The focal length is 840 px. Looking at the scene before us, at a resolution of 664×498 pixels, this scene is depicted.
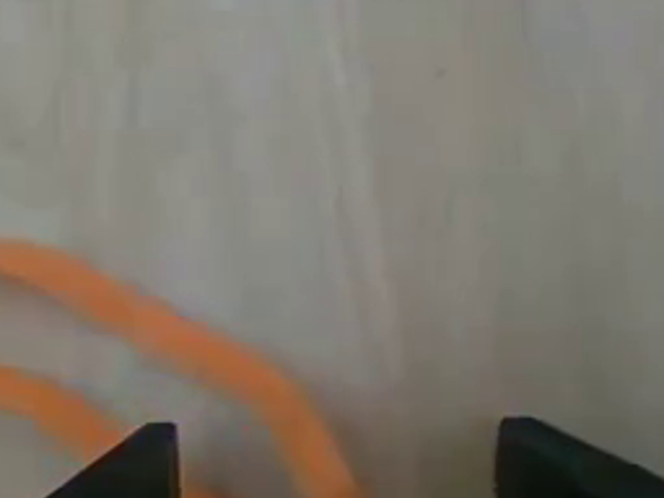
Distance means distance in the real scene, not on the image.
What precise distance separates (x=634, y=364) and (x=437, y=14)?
0.177 ft

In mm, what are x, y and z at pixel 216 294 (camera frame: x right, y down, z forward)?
(-16, 6, 117)

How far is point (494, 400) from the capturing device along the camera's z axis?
0.363 feet

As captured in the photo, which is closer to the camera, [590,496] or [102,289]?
[590,496]

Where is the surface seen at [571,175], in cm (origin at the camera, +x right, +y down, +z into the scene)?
(3.1, -1.0, 11.5)

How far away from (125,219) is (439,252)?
0.147 feet

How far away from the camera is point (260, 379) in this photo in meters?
0.114

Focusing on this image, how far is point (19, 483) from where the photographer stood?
115 millimetres

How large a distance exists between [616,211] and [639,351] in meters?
0.018

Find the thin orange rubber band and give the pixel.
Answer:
[112, 387]

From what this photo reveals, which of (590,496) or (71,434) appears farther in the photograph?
(71,434)

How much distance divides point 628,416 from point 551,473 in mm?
24

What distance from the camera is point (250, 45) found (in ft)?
0.403

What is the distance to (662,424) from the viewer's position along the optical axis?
0.108 meters

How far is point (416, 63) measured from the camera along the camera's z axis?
12.0 cm

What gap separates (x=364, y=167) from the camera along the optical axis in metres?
0.118

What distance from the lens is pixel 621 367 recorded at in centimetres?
11.0
